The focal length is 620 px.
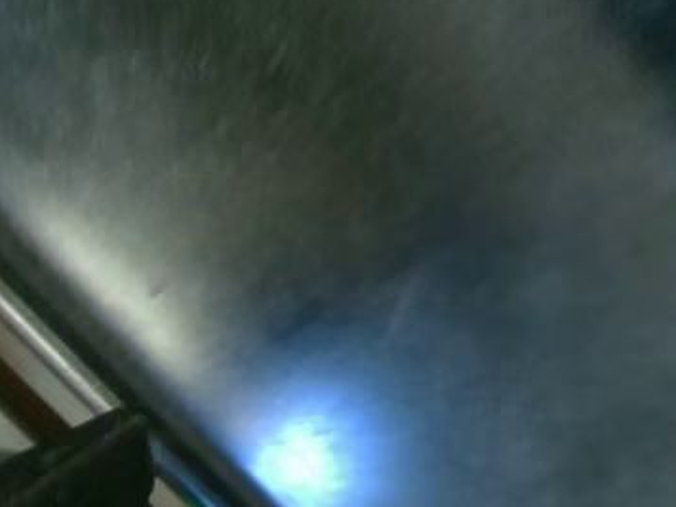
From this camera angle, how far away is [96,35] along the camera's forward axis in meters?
0.276

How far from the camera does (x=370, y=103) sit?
287 mm

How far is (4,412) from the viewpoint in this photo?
0.245 m

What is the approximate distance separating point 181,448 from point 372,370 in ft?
0.297

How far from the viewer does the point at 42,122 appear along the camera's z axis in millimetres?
274

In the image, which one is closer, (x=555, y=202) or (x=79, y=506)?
(x=79, y=506)

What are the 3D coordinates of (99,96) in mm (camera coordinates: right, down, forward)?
(-99, -66, 276)

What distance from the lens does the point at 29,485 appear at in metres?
0.078

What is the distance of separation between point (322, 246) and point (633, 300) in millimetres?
161

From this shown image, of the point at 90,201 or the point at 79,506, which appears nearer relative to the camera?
the point at 79,506

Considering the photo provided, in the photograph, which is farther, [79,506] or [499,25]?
[499,25]

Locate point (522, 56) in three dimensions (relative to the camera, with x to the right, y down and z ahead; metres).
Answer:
(0.091, -0.096, 0.296)

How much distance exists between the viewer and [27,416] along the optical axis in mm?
249

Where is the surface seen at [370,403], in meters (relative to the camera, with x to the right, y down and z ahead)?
(0.016, 0.070, 0.286)

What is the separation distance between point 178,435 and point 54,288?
0.081m

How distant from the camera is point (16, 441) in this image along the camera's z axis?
0.807 ft

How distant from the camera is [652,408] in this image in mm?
301

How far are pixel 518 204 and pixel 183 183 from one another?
0.155 meters

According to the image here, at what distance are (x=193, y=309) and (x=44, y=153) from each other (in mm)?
89

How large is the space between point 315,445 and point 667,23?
0.276 meters

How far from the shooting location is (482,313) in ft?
0.956
